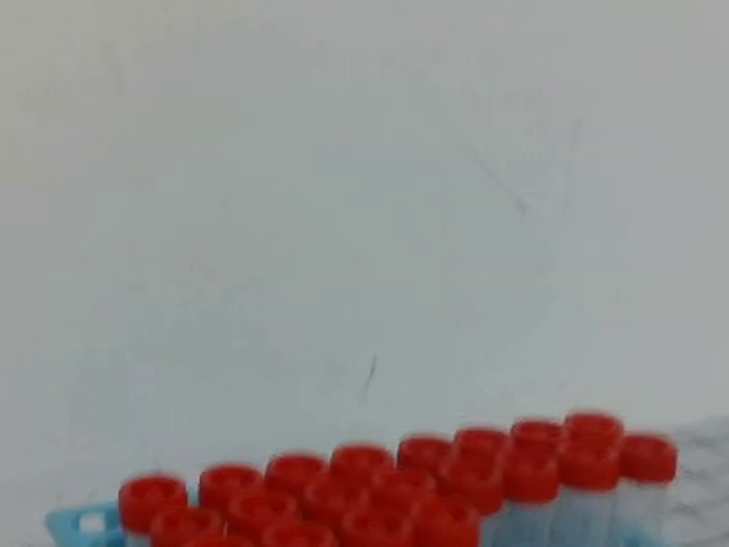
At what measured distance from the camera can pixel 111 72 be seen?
67.3cm

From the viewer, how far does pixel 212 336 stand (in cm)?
74.1

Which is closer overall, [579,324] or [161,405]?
[161,405]

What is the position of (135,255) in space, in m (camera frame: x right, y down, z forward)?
(-0.135, -0.011, 0.704)

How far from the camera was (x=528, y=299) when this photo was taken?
86.3cm

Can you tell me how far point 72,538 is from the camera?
598 millimetres

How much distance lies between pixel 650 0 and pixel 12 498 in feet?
1.776

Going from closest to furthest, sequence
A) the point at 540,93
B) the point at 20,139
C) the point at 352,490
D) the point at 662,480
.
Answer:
1. the point at 352,490
2. the point at 662,480
3. the point at 20,139
4. the point at 540,93

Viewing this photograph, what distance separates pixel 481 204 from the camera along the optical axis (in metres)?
0.824

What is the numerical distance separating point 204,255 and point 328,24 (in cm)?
15.9

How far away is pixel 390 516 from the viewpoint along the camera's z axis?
1.611ft

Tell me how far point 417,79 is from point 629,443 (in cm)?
29.2

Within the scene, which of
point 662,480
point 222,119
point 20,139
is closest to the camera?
point 662,480

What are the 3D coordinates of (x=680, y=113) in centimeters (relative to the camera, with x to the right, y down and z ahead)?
(22.7, -11.5, 89.6)

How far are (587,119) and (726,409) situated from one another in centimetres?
29.2

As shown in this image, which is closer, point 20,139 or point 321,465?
point 321,465

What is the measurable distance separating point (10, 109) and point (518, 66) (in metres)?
0.341

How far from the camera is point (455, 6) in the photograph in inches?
30.72

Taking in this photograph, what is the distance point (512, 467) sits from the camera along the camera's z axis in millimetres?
554

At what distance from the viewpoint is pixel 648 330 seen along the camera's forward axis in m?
0.930

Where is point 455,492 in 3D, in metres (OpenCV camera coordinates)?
(0.041, 0.098, 0.535)

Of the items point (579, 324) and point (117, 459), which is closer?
point (117, 459)

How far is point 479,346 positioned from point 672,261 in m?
0.179
